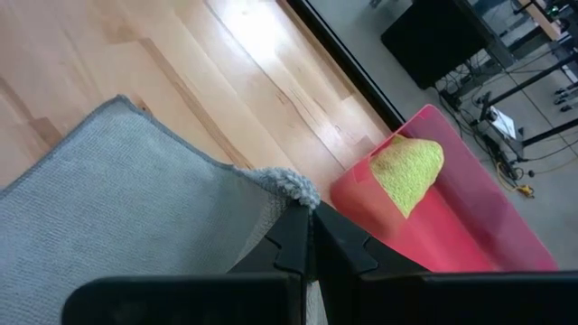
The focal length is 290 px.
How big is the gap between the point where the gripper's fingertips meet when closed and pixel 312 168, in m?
0.201

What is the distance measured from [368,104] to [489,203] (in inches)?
8.23

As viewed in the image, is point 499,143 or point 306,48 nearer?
point 306,48

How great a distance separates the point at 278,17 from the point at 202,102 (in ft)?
0.658

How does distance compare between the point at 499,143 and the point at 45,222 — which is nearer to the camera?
the point at 45,222

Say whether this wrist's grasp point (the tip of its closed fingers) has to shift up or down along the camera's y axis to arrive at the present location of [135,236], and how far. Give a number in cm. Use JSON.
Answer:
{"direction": "down", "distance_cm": 3.2}

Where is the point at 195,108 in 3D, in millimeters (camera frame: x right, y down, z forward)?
(-84, -50, 268)

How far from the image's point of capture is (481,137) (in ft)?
8.573

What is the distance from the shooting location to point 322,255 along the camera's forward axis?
0.085 meters

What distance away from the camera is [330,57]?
0.421 meters

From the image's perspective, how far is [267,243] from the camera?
0.232 feet

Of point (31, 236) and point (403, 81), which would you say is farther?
point (403, 81)

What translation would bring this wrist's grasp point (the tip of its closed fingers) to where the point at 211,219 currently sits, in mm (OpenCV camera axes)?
(-70, 26, 122)

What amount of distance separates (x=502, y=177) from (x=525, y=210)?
0.313 meters

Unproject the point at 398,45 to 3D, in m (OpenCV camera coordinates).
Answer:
(0.932, -0.979, 2.419)

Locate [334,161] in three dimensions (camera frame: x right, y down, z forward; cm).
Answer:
(5.4, -0.2, 33.1)

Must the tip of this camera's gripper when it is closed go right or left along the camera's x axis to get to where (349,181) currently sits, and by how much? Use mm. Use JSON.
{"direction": "right", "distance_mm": 50}

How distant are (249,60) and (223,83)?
0.054m

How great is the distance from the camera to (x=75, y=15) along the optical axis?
247mm

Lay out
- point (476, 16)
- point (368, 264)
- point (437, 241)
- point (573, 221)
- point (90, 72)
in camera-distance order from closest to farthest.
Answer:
point (368, 264), point (90, 72), point (437, 241), point (476, 16), point (573, 221)

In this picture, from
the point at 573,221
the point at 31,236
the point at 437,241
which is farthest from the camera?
the point at 573,221

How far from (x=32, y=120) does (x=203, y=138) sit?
11.8cm

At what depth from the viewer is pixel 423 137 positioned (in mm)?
379

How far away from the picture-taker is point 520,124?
2919 millimetres

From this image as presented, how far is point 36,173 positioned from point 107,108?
0.066 metres

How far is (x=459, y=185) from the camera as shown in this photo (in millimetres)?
394

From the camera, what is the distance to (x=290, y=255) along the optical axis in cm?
6.5
